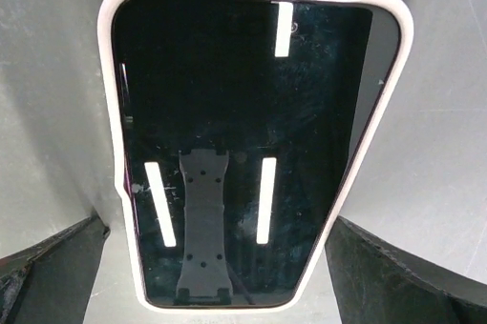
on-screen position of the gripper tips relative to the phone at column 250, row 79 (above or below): below
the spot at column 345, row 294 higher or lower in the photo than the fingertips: lower
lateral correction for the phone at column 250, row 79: right
